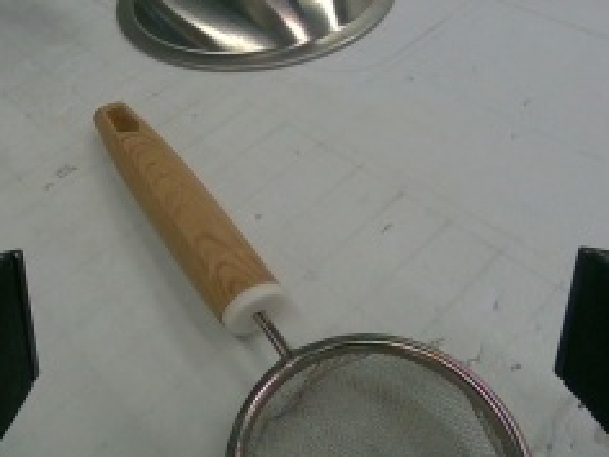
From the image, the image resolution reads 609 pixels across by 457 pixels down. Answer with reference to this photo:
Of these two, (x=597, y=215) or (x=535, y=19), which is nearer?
(x=597, y=215)

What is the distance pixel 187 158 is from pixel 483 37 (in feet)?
0.487

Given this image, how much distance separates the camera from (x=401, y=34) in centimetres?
27.3

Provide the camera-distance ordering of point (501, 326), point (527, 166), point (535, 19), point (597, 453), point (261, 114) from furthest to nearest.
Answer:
point (535, 19) > point (261, 114) > point (527, 166) > point (501, 326) > point (597, 453)

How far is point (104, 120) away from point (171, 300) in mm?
86

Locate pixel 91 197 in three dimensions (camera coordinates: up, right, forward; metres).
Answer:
(0.012, -0.083, 0.210)

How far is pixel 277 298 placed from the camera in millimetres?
161

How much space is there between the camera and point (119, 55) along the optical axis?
0.889ft

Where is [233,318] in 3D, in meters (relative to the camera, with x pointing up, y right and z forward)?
(-0.025, -0.020, 0.156)

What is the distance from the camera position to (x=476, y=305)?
177mm

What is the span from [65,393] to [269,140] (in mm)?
123

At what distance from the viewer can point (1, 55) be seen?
27.7cm

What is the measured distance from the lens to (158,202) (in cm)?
18.3

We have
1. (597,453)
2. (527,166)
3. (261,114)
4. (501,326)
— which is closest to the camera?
(597,453)

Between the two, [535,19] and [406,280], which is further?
[535,19]

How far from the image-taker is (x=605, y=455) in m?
0.149

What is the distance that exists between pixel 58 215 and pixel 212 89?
0.091 m

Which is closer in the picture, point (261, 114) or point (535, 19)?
point (261, 114)

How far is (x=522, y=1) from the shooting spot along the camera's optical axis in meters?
0.288

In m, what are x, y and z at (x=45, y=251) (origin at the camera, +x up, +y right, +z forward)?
(-0.008, -0.094, 0.193)

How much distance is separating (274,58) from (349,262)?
118 mm

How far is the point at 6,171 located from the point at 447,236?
17.5cm

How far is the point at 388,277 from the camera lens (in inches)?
7.26
